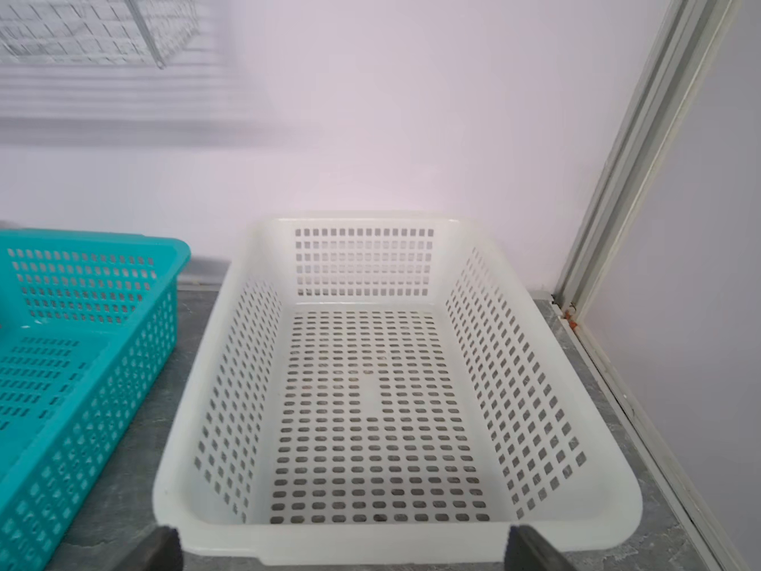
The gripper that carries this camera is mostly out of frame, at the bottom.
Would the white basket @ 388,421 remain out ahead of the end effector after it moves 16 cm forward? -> Yep
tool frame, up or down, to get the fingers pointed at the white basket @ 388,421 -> Down
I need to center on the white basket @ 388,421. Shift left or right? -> Right
